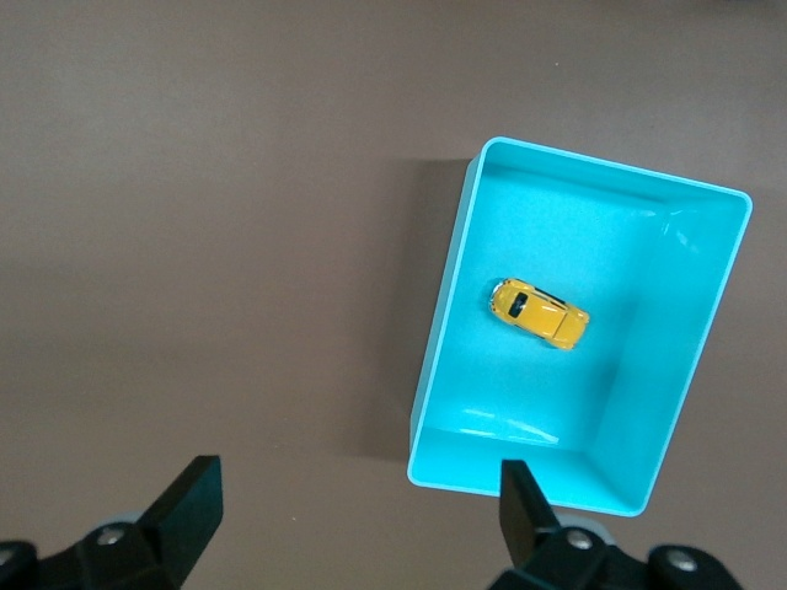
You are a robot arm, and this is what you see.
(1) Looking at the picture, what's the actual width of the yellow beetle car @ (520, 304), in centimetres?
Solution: Close to 4.3 cm.
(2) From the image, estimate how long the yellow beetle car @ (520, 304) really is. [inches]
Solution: 4.1 in.
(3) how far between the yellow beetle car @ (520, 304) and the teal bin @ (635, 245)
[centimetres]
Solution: About 14.6 cm, straight-line.
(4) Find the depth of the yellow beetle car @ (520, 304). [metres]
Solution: Looks like 0.481 m.
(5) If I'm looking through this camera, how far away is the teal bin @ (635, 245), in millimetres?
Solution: It's about 506 mm away.
